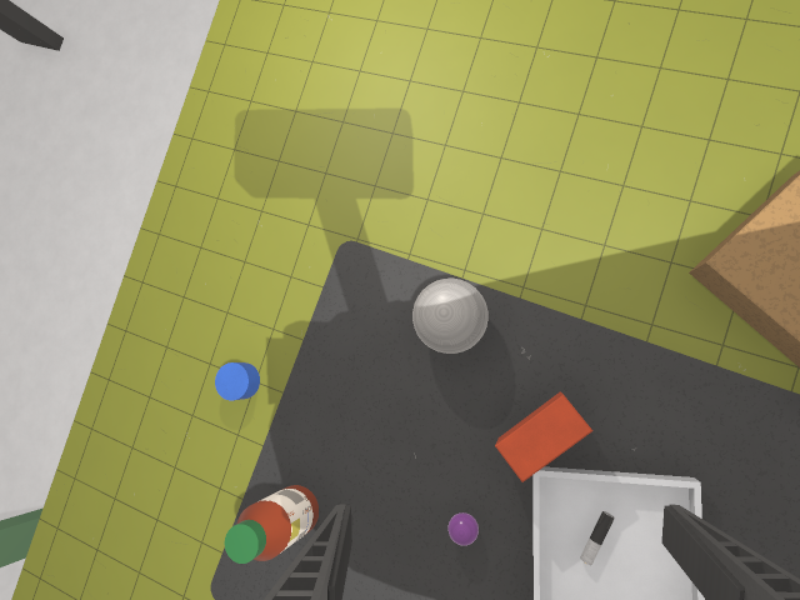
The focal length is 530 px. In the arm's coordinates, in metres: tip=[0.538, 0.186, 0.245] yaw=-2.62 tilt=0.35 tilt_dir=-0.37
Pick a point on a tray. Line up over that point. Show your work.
Tray: pixel (625, 543)
Spot straight below the gripper: (525, 415)
Gap right in the image ≈ 0.078 m
Gap up in the image ≈ -0.103 m
Image right, in the arm's axes = (cos(yaw), sin(yaw)) = (cos(-2.62), sin(-2.62)) = (-0.867, -0.498)
Image up, in the arm's axes = (-sin(yaw), cos(yaw)) = (0.498, -0.867)
Move = gap right × image right + gap up × image up = 0.078 × (-0.867, -0.498) + (-0.103) × (0.498, -0.867) = (-0.119, 0.050) m
New position = tip + move = (0.538, 0.186) + (-0.119, 0.050) = (0.419, 0.236) m
Length of the move = √((-0.119)² + 0.050²) = 0.129 m
Lined up before moving (within 0.02 m)? 0.129 ≥ 0.02, so no
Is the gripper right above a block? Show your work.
Block: pixel (541, 436)
Spot straight below the gripper: (525, 415)
Gap right in the image ≈ 0.013 m
Gap up in the image ≈ -0.011 m
Image right, in the arm's axes = (cos(yaw), sin(yaw)) = (cos(-2.62), sin(-2.62)) = (-0.867, -0.498)
Image up, in the arm's axes = (-sin(yaw), cos(yaw)) = (0.498, -0.867)
Move = gap right × image right + gap up × image up = 0.013 × (-0.867, -0.498) + (-0.011) × (0.498, -0.867) = (-0.017, 0.003) m
New position = tip + move = (0.538, 0.186) + (-0.017, 0.003) = (0.521, 0.189) m
Length of the move = √((-0.017)² + 0.003²) = 0.017 m
Lined up (within 0.02 m)? 0.017 < 0.02, so yes
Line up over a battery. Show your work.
Battery: pixel (596, 538)
Spot straight below the gripper: (525, 415)
Gap right in the image ≈ 0.055 m
Gap up in the image ≈ -0.097 m
Image right, in the arm's axes = (cos(yaw), sin(yaw)) = (cos(-2.62), sin(-2.62)) = (-0.867, -0.498)
Image up, in the arm's axes = (-sin(yaw), cos(yaw)) = (0.498, -0.867)
Move = gap right × image right + gap up × image up = 0.055 × (-0.867, -0.498) + (-0.097) × (0.498, -0.867) = (-0.096, 0.057) m
New position = tip + move = (0.538, 0.186) + (-0.096, 0.057) = (0.442, 0.243) m
Length of the move = √((-0.096)² + 0.057²) = 0.112 m
Lined up before moving (within 0.02 m)? 0.112 ≥ 0.02, so no
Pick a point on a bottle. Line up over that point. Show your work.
Bottle: pixel (271, 525)
Spot straight below the gripper: (525, 415)
Gap right in the image ≈ -0.206 m
Gap up in the image ≈ -0.085 m
Image right, in the arm's axes = (cos(yaw), sin(yaw)) = (cos(-2.62), sin(-2.62)) = (-0.867, -0.498)
Image up, in the arm's axes = (-sin(yaw), cos(yaw)) = (0.498, -0.867)
Move = gap right × image right + gap up × image up = -0.206 × (-0.867, -0.498) + (-0.085) × (0.498, -0.867) = (0.136, 0.176) m
New position = tip + move = (0.538, 0.186) + (0.136, 0.176) = (0.674, 0.362) m
Length of the move = √(0.136² + 0.176²) = 0.222 m
Lined up before moving (within 0.02 m)? 0.222 ≥ 0.02, so no
